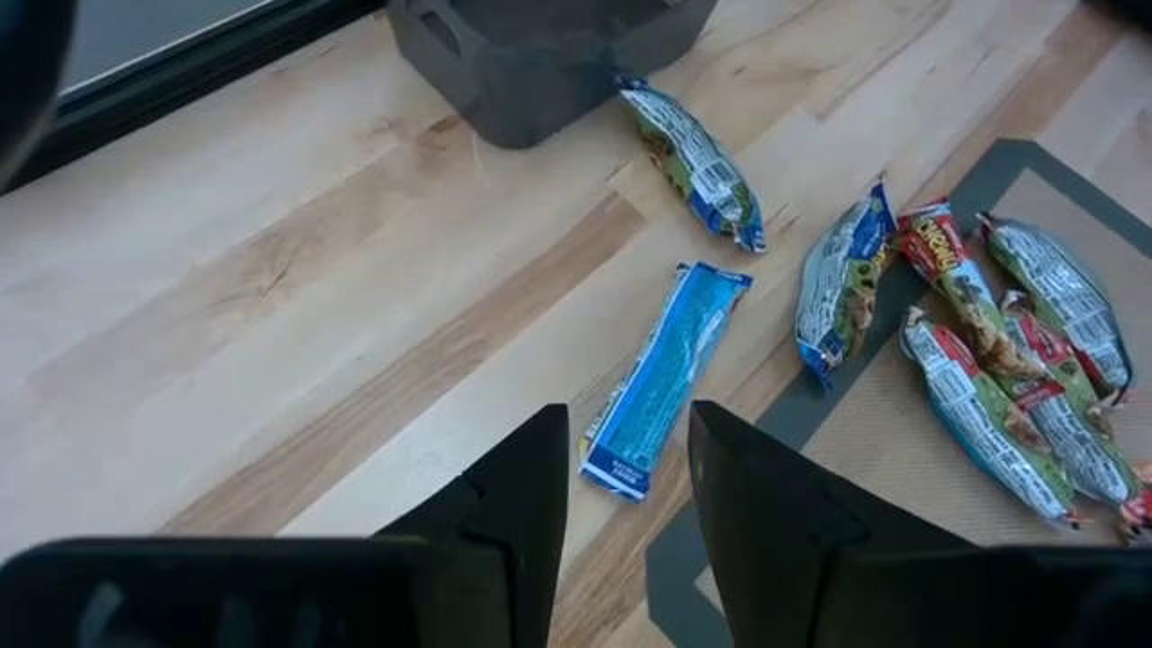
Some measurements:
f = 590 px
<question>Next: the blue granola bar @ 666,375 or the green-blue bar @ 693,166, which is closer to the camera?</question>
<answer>the blue granola bar</answer>
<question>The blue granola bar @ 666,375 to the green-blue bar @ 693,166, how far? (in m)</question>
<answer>0.125 m</answer>
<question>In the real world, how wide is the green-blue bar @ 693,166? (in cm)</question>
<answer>3.4 cm</answer>
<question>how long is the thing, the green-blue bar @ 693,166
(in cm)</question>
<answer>13.7 cm</answer>
